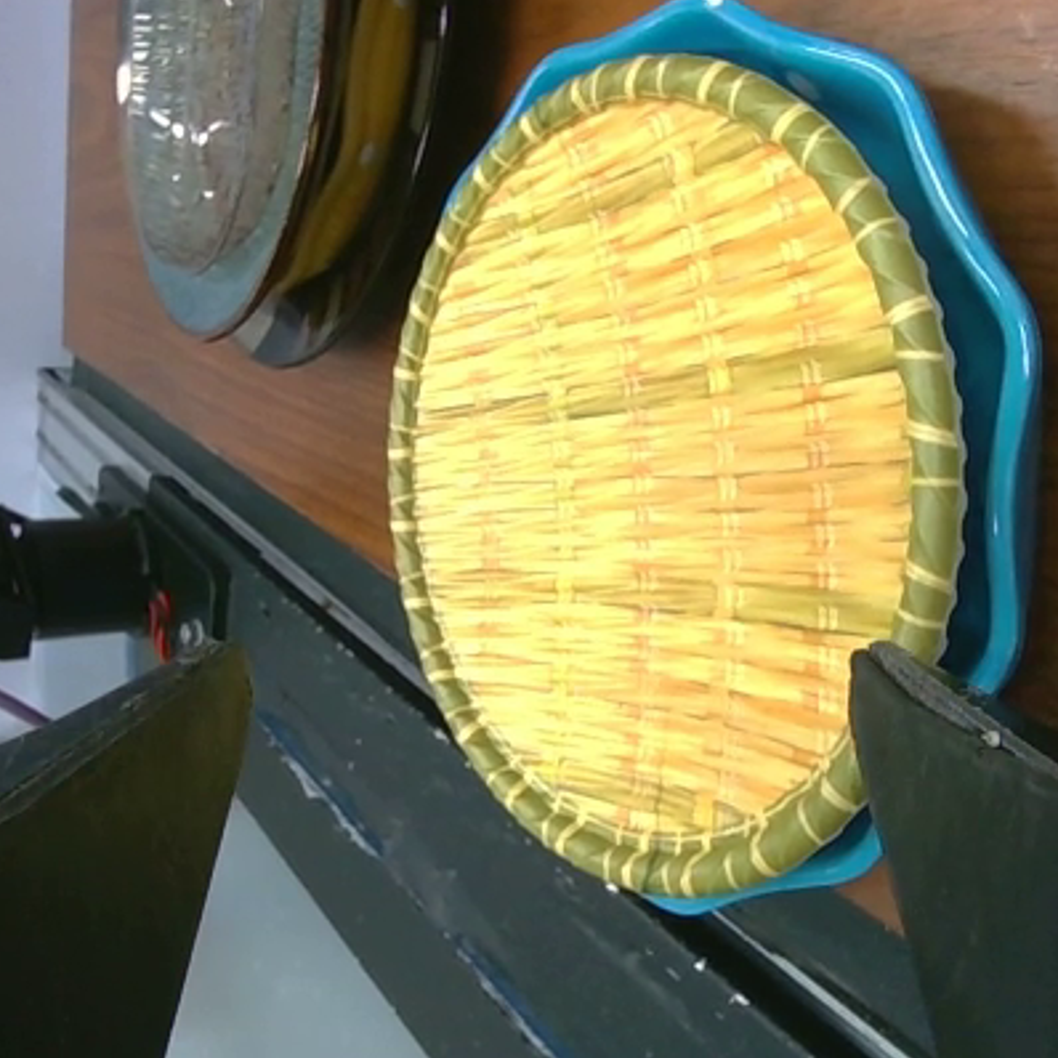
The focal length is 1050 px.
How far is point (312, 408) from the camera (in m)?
0.419
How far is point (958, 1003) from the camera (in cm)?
11.0
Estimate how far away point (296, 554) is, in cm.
44.6
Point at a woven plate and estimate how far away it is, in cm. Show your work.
Location: (676, 447)
Endpoints: (676, 57), (676, 894)
Span in pixels = 894 − 57 = 837 px
True span ≈ 16.7 cm
Depth = focal length × true span ÷ span in pixels = 1050 × 16.7 ÷ 837 = 20.9 cm
